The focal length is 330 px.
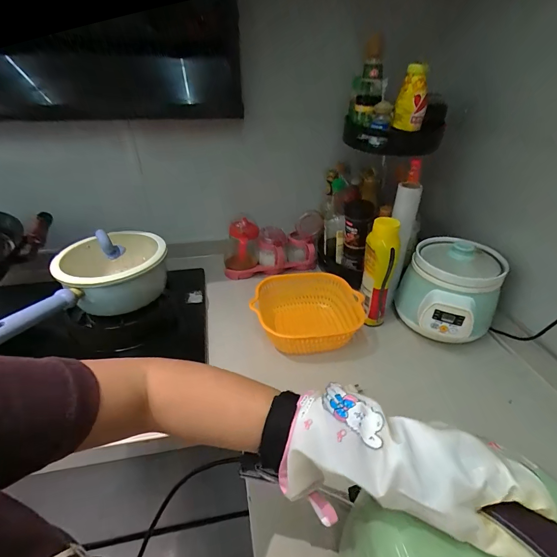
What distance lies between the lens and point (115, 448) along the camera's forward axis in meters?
0.53

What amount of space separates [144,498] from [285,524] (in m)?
0.35

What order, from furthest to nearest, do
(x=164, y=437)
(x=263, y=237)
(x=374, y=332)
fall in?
(x=263, y=237) → (x=374, y=332) → (x=164, y=437)

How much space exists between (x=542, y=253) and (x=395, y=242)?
1.859ft

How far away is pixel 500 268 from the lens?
2.161 feet

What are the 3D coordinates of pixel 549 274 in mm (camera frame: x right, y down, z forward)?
(781, -11, 939)

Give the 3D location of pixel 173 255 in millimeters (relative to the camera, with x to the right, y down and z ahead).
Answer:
(-316, -69, 983)

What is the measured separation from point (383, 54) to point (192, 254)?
700 millimetres

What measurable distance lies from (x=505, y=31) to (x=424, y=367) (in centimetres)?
69.0

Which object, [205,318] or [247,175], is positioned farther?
[247,175]

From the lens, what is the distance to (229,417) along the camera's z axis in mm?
285

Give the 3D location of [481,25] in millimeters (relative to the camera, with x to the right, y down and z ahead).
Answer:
(394, -492, 636)

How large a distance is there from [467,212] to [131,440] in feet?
3.30

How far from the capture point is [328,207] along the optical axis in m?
0.88

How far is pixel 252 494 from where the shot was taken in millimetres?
462

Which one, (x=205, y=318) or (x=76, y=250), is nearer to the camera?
(x=76, y=250)

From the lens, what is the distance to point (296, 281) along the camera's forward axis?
2.684 ft

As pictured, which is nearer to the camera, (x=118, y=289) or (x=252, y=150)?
(x=118, y=289)

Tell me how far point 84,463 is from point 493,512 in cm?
57.4

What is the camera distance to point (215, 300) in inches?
36.38

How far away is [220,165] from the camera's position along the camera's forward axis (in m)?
0.98

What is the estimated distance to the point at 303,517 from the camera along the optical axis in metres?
0.43

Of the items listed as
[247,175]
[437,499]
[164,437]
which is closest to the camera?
[437,499]
